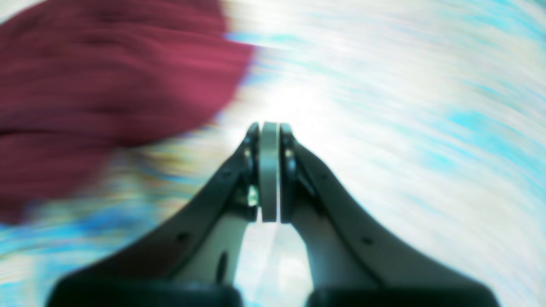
- Distance (the point at (90,227), the point at (388,146)) (mm): 300
- front-most of the point at (383,35), the point at (90,227): point at (90,227)
- camera-to-point at (231,46) distance (mm): 285
- the point at (67,261) distance to camera (mm): 192
- the point at (494,203) depth (mm): 244
- range to the point at (51,60) (mm): 257
